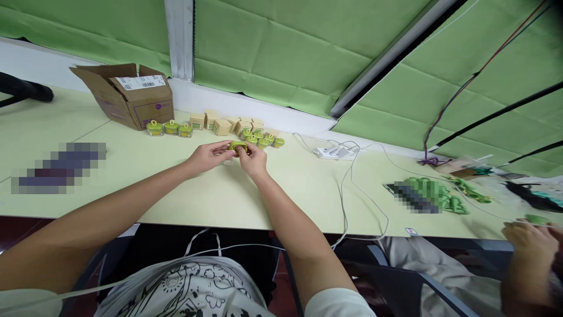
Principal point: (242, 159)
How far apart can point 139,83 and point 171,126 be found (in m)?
0.163

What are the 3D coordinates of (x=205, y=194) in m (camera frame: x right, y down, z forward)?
(-0.099, 0.123, 0.372)

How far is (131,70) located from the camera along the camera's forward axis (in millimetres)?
449

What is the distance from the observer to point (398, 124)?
68.6 centimetres

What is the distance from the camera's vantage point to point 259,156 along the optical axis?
1.140ft

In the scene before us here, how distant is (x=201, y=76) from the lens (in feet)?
1.908

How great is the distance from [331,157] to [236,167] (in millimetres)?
453

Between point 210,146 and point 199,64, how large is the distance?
1.714ft

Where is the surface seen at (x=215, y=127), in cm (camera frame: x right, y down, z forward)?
(-11.0, -16.9, 57.0)

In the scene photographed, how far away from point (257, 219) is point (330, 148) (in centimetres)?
50.8

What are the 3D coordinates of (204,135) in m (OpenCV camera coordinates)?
(-0.146, -0.121, 0.540)

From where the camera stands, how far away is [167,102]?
48.9cm

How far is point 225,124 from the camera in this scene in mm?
521

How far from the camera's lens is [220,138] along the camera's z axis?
22.07 inches

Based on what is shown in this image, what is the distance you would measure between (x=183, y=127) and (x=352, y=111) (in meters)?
0.723

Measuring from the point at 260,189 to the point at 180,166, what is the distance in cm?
19.6

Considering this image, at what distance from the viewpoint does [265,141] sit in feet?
1.770

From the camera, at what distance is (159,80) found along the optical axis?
1.414 ft
